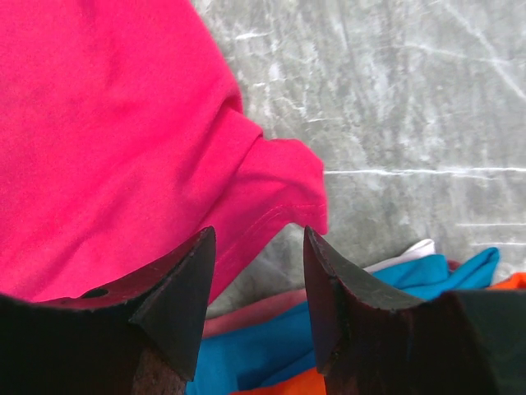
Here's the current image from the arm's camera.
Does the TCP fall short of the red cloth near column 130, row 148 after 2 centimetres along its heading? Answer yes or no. Yes.
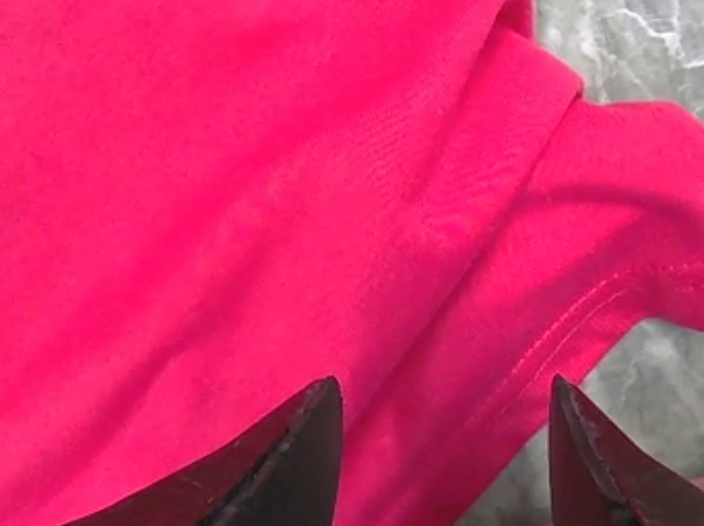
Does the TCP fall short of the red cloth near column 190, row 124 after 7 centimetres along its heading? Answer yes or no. No.
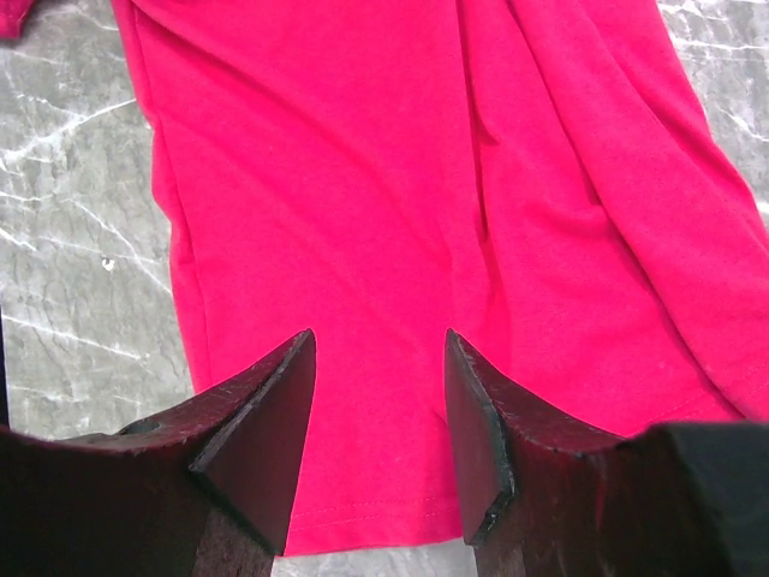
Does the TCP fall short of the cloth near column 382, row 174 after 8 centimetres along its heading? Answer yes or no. Yes.
